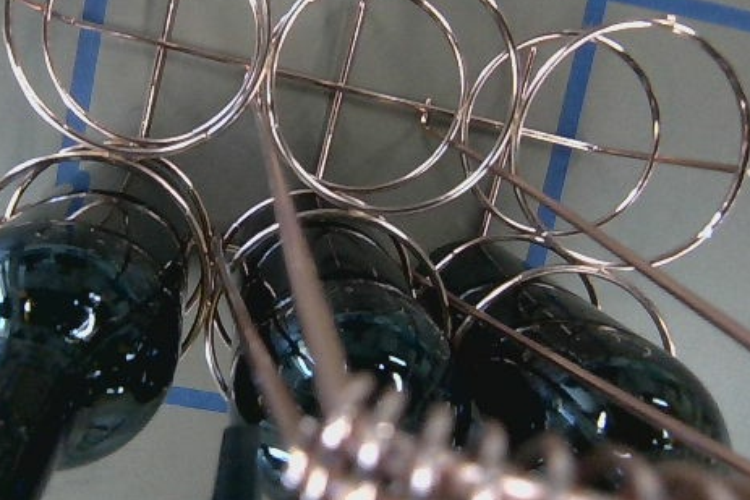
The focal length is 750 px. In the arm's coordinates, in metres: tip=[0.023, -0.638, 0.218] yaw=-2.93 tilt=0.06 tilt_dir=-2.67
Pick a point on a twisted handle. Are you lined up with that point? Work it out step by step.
Twisted handle: at (481, 495)
Spot straight below the gripper: (329, 465)
Error right in the picture: about 0.024 m
Error up in the picture: about 0.007 m, after correcting for the viewing angle (in raw pixels, the point is below the landing spot)
Picture right, in the arm's axes = (cos(yaw), sin(yaw)) = (cos(-2.93), sin(-2.93)) = (-0.978, -0.210)
Picture up, in the arm's axes = (-sin(yaw), cos(yaw)) = (0.210, -0.978)
Move = error right * picture right + error up * picture up = 0.024 * (-0.978, -0.210) + 0.007 * (0.210, -0.978) = (-0.022, -0.012) m
New position = tip + move = (0.023, -0.638) + (-0.022, -0.012) = (0.001, -0.650) m
Distance to move = sqrt((-0.022)^2 + (-0.012)^2) = 0.025 m
Lined up (within 0.02 m)? 0.025 >= 0.02, so no
